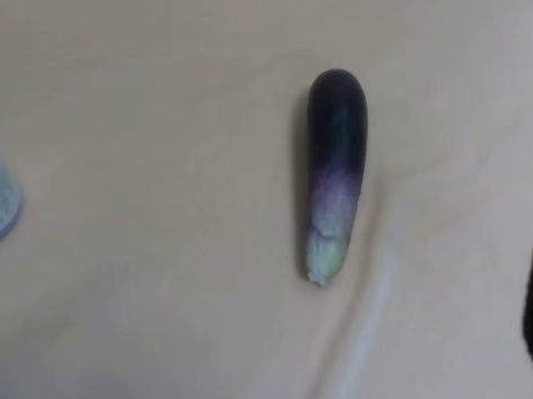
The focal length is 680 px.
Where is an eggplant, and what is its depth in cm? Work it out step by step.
Location: (337, 98)
Edge pixels: (309, 178), (362, 179)
Span in pixels = √((362 − 309)² + (179 − 178)²) = 53 px
Physical span ≈ 3.4 cm
Depth = focal length × physical span ÷ span in pixels = 680 × 3.4 ÷ 53 = 43.6 cm
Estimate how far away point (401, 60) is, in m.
0.530
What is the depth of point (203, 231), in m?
0.440
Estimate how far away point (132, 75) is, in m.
0.529
